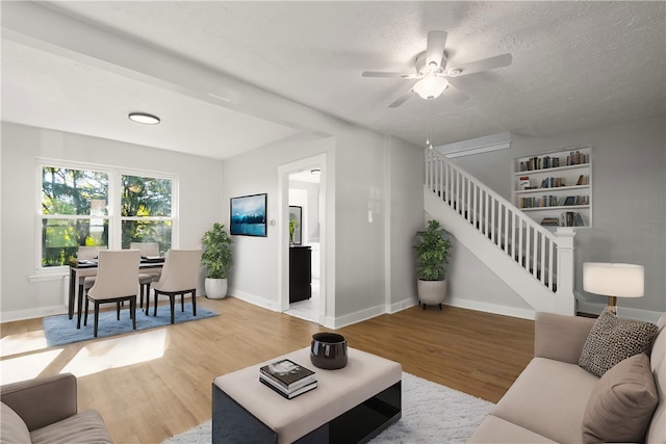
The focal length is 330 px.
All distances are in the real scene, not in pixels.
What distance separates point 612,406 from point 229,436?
156 centimetres

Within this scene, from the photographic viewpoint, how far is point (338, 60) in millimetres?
2584

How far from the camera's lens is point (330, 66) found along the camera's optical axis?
2.67 metres

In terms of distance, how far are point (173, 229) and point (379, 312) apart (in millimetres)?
3835

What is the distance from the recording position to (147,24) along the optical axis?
2137 mm

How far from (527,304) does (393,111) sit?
309 cm

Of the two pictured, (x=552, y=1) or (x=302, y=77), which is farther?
(x=302, y=77)

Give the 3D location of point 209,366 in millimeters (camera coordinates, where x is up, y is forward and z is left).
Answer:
(-1273, 2867, 1085)

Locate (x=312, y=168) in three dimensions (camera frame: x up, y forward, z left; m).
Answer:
(0.72, 4.41, 0.27)

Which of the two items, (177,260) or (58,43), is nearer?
(58,43)

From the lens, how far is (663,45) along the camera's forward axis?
2.40 metres

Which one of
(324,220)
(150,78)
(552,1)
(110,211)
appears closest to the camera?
(552,1)

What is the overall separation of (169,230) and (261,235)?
1.83 meters

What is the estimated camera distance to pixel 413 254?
518 cm

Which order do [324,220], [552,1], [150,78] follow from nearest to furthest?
[552,1], [150,78], [324,220]

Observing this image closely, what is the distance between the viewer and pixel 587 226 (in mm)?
4617

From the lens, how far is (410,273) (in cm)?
510

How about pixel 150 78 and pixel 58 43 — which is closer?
pixel 58 43

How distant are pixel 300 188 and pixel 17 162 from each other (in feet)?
16.4

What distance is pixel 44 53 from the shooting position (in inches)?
99.2

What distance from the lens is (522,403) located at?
4.89ft

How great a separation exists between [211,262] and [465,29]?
15.9 feet

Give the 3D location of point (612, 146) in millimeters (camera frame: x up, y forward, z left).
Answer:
(1020, 4375, -3752)
